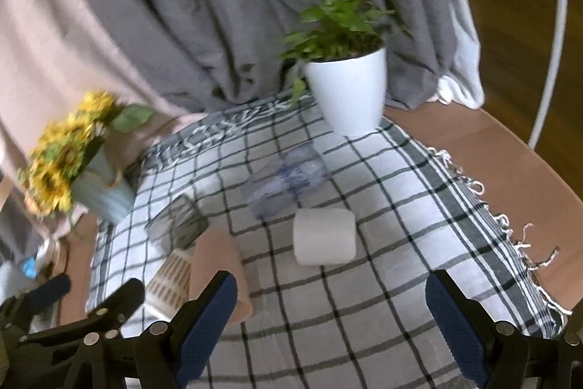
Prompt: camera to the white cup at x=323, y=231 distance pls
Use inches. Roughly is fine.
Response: around 11 inches

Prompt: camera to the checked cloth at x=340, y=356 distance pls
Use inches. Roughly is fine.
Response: around 10 inches

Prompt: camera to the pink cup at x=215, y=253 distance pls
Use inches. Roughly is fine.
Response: around 11 inches

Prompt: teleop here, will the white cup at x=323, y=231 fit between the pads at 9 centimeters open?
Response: yes

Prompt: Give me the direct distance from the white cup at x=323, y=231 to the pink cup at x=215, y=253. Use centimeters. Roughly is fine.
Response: around 13 centimeters

